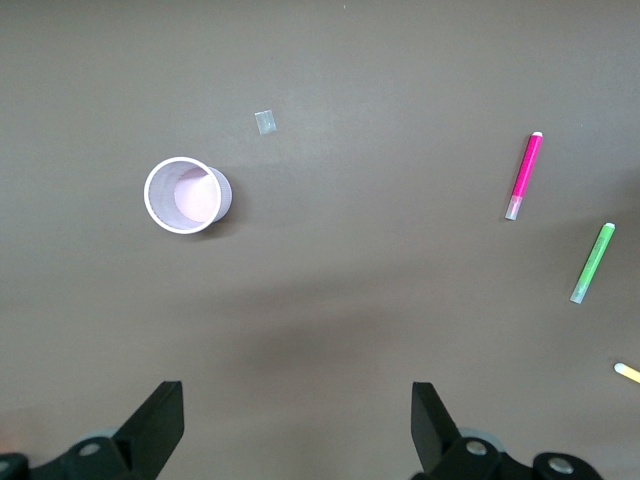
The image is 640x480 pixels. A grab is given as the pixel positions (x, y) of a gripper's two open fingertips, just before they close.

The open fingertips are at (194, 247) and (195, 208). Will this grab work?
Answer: Yes

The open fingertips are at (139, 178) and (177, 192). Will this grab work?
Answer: Yes

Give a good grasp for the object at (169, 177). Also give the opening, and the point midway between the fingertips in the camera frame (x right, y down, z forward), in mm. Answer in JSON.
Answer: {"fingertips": [[149, 171], [213, 157]], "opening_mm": 80, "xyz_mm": [-174, -98, 473]}

